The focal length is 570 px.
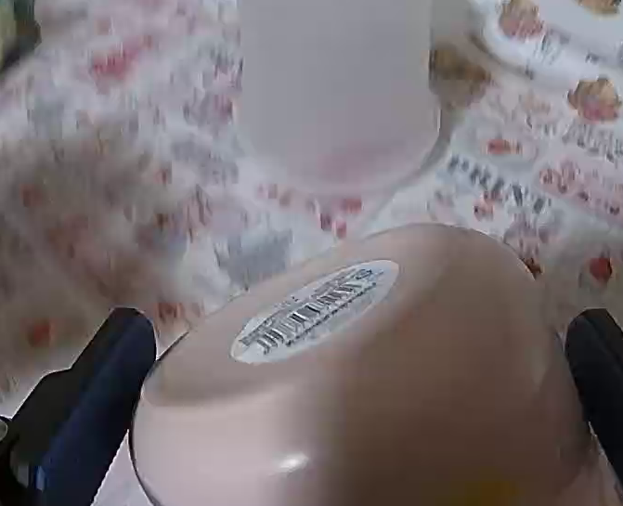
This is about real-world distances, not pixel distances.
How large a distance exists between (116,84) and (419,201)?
0.641 ft

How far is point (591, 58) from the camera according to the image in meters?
0.24

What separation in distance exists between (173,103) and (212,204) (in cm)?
8.3

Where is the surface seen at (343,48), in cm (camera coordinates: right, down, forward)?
(1.2, -7.9, 21.1)

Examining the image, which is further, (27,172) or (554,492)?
(27,172)

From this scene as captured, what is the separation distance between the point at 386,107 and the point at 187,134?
112mm

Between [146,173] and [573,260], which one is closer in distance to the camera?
[573,260]

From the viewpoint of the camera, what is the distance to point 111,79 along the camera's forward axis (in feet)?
1.05

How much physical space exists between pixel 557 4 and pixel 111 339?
0.24 metres

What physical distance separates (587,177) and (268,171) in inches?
6.08

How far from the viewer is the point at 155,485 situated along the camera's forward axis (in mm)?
85

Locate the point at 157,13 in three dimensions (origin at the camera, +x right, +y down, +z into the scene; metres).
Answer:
(-0.112, -0.164, 0.365)

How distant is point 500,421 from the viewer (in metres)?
0.08

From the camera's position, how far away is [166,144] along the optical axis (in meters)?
0.28

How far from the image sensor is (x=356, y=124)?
9.20 inches

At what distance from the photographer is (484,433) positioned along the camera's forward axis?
0.255 feet

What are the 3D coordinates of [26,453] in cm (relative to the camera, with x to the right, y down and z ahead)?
(-4.2, 3.1, 7.4)

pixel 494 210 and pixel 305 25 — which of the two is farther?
pixel 494 210

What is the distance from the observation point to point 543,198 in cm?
24.6

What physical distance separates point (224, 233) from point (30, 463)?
0.18 metres

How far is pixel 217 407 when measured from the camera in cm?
8.1

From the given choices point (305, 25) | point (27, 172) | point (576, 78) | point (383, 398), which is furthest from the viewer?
point (27, 172)

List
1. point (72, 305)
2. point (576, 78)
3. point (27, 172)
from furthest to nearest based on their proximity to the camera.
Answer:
1. point (27, 172)
2. point (576, 78)
3. point (72, 305)
